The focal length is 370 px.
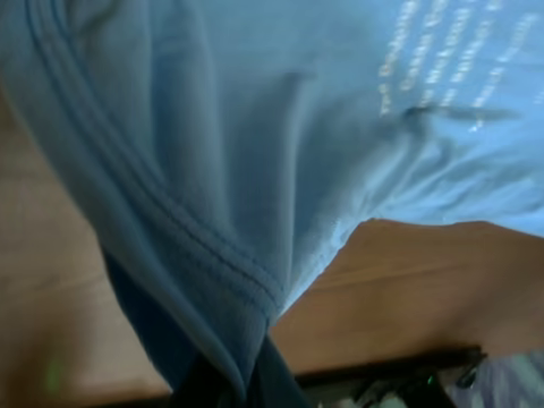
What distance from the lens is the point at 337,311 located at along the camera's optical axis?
1.355 feet

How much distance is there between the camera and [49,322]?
0.277 metres

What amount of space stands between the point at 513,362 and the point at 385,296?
0.788 meters

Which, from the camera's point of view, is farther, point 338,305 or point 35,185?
point 338,305

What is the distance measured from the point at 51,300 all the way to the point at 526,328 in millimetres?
733

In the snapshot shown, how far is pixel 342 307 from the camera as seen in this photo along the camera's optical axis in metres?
0.414

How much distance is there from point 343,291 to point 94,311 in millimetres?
243

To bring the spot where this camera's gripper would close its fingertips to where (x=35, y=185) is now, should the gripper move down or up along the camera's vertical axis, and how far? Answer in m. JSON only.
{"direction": "up", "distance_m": 0.045}

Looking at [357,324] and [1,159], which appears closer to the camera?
[1,159]

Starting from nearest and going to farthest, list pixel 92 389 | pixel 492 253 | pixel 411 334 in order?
pixel 92 389 → pixel 492 253 → pixel 411 334

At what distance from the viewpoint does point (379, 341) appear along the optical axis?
19.76 inches

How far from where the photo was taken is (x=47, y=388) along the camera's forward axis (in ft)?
1.078

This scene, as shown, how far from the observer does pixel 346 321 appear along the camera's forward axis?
1.427 feet

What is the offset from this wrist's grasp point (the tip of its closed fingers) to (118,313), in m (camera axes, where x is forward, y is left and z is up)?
(0.202, 0.120, -0.057)

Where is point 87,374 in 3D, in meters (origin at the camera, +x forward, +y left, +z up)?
(0.336, 0.176, -0.163)

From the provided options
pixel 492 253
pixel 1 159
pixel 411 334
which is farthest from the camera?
pixel 411 334

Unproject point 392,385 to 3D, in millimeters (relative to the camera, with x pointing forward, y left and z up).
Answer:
(543, -173, -263)

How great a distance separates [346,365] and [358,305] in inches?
5.66

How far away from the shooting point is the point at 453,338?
0.582 m

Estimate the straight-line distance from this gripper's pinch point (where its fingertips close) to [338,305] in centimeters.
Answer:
33.1

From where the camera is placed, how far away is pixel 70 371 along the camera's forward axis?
0.325 metres

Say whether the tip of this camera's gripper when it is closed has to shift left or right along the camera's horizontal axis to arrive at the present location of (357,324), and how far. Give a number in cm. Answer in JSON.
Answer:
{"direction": "right", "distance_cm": 11.1}

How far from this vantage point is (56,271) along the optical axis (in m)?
0.249

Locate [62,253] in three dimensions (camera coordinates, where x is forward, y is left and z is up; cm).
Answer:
(24.1, 14.4, -3.4)

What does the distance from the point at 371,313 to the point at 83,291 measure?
318 mm

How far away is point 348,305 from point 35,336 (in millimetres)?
306

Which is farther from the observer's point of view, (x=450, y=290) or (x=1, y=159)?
(x=450, y=290)
